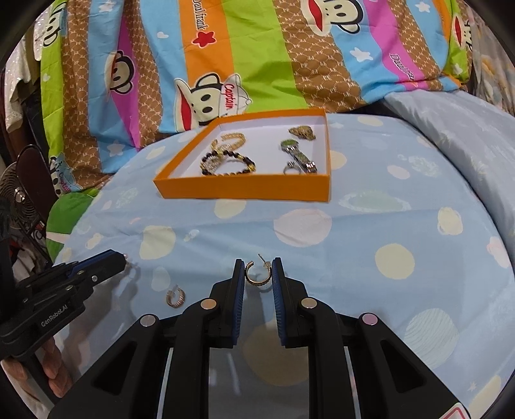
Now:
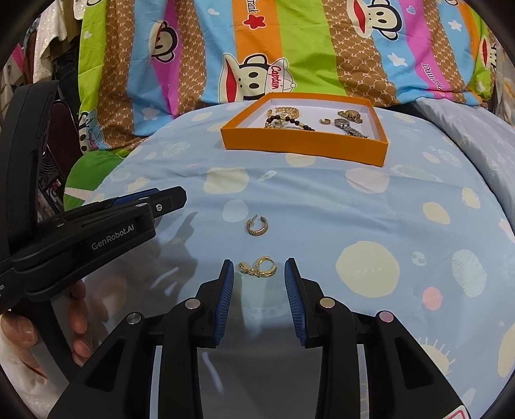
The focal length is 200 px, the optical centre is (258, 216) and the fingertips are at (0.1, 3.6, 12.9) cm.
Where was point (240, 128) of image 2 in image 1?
[171, 178]
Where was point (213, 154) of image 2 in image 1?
[155, 205]
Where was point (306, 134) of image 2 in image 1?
[233, 179]
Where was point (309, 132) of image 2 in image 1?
[236, 176]
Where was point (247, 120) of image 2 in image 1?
[183, 162]
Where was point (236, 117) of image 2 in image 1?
[171, 162]
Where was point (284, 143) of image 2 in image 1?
[215, 190]
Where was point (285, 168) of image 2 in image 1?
[208, 225]
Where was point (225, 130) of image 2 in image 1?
[158, 181]
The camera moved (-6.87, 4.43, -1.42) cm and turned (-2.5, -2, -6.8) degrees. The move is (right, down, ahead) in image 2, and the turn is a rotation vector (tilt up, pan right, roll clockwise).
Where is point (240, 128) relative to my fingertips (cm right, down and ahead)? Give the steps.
In image 1: (171, 178)
Lens distortion: too large to triangulate
Depth by eye ≈ 23.1 cm
Right of the camera ≈ -2.2 cm
Down from the camera ≈ -11.0 cm
Offset = (right, down, depth) - fingertips = (-2.2, -11.0, 23.1) - (0.1, 3.6, 12.9) = (-2.3, -14.6, 10.2) cm
Between the fingers? no
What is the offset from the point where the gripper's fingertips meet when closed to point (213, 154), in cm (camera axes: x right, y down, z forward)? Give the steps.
In image 1: (155, 205)
Lens distortion: too large to triangulate
Depth by eye ≈ 26.1 cm
Right of the camera ≈ -6.2 cm
Down from the camera ≈ -8.5 cm
Offset = (right, down, depth) - fingertips = (-6.2, -8.5, 26.1) - (0.1, 3.6, 12.9) = (-6.3, -12.1, 13.2) cm
Between the fingers? no
